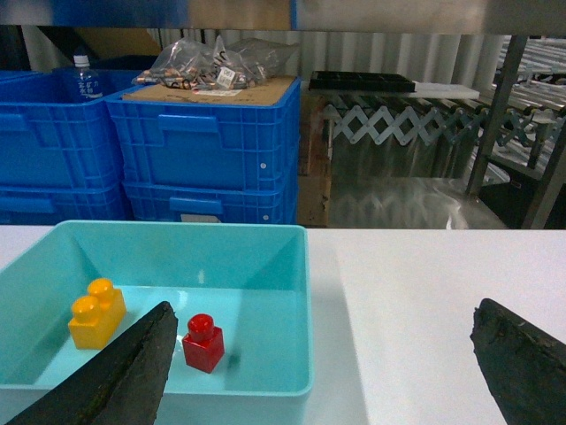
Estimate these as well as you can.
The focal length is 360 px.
the shelf at <497, 116> depth estimate - 122.9 cm
camera-nearest of the surface at <192, 173> and the surface at <531, 133> - the surface at <192, 173>
viewer distance to the surface at <340, 349> - 40.5 cm
